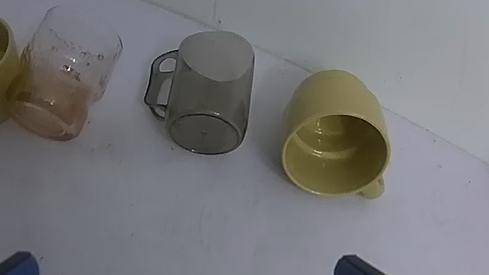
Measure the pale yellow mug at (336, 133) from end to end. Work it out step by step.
Real span ≈ 10.8 cm
Edges: (332, 195), (342, 71)
Span in the image = √((342 − 332)² + (195 − 71)²) = 124 px
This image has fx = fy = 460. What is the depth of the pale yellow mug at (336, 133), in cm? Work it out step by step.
Depth = focal length × real span ÷ span in the image = 460 × 10.8 ÷ 124 = 40.1 cm
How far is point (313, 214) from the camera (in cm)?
39.4
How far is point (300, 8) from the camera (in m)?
0.407
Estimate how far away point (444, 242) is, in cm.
38.7
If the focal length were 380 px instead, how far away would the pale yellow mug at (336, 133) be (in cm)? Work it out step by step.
Depth = focal length × real span ÷ span in the image = 380 × 10.8 ÷ 124 = 33.1 cm
